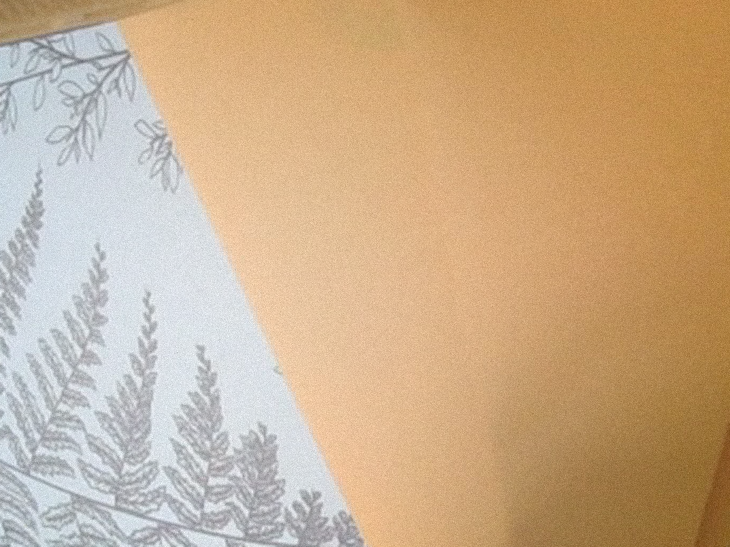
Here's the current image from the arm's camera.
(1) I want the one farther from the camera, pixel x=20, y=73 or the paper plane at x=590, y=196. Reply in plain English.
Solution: Ranking pixel x=20, y=73 and the paper plane at x=590, y=196 by depth, the farther comes out as pixel x=20, y=73.
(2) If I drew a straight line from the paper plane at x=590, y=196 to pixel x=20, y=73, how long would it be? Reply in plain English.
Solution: The paper plane at x=590, y=196 and pixel x=20, y=73 sit about 0.101 metres from each other.
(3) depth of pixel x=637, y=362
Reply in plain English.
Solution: Pixel x=637, y=362 has a depth from the camera of 0.078 metres.
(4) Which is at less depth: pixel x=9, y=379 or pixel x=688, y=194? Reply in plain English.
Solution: Between pixel x=9, y=379 and pixel x=688, y=194, the lens is nearest to pixel x=688, y=194.
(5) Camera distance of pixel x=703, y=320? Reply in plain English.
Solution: The distance between the lens and pixel x=703, y=320 is 0.074 metres.
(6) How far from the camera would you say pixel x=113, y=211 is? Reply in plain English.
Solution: The range from the camera to pixel x=113, y=211 is 0.130 metres.
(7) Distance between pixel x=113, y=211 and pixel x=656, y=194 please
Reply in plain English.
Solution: As the crow flies, pixel x=113, y=211 to pixel x=656, y=194 is 0.084 metres.
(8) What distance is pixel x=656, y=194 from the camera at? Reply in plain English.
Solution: Pixel x=656, y=194 appears at a camera distance of 0.075 metres.
